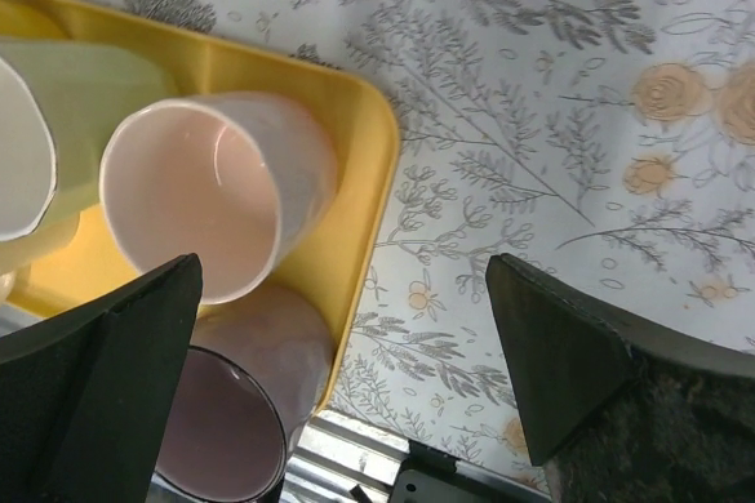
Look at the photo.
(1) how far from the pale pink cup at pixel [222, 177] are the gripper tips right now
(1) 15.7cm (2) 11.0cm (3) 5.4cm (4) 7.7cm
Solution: 1
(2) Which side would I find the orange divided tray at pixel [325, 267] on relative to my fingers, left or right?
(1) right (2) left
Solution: 2
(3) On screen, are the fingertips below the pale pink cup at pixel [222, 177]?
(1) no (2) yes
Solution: 2
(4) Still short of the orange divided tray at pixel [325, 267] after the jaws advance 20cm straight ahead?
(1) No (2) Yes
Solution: 1
